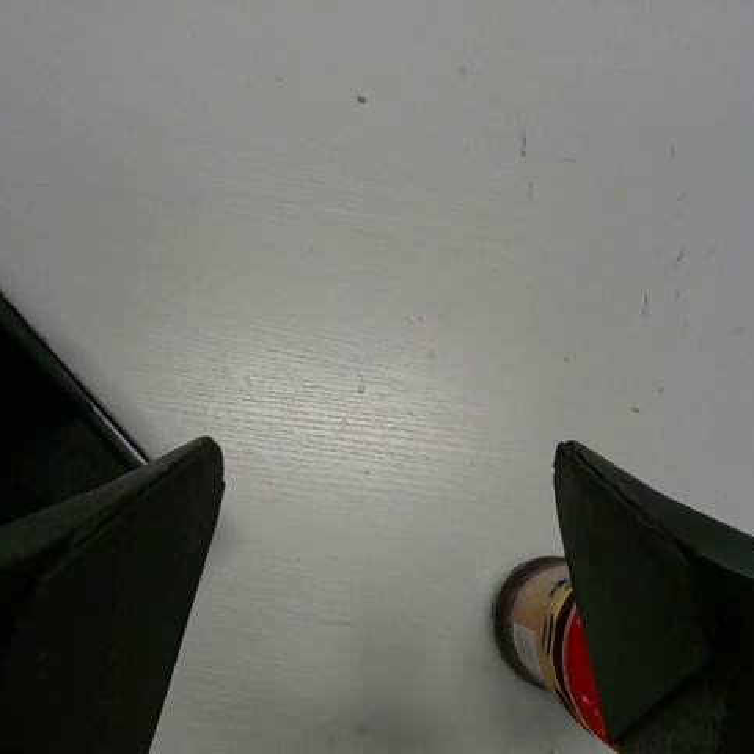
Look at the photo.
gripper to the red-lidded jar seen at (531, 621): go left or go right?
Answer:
Right.
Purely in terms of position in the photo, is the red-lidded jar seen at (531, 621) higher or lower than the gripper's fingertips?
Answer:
Lower.
